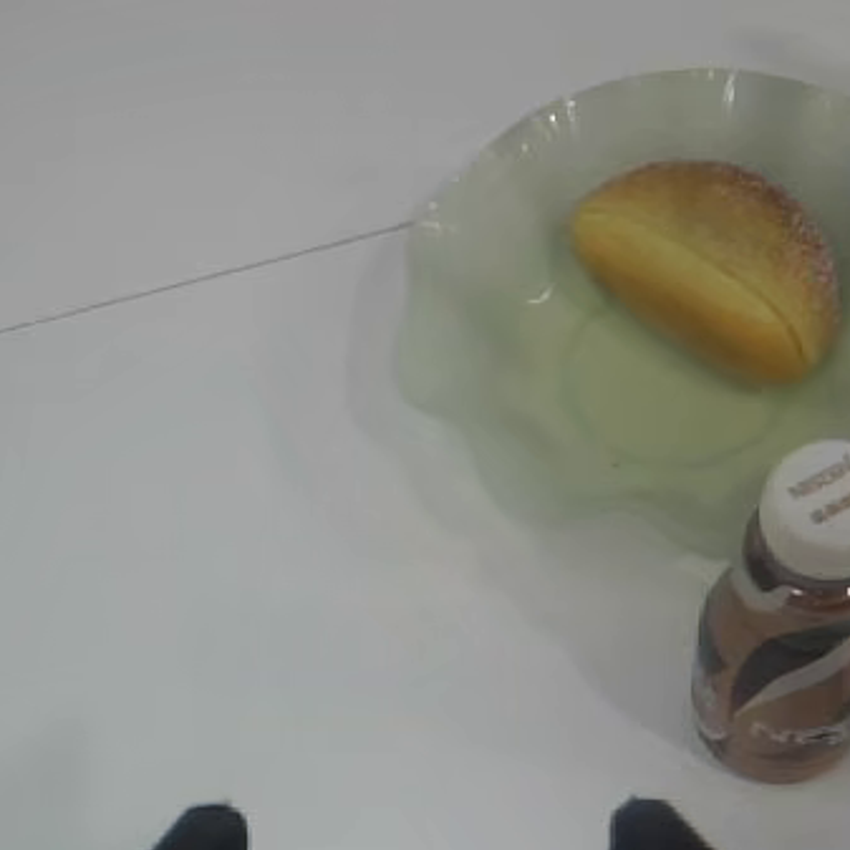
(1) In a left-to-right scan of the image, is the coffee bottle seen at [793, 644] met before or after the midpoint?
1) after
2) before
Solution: 1) after
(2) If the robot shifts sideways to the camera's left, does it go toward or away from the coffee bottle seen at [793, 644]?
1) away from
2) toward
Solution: 1) away from
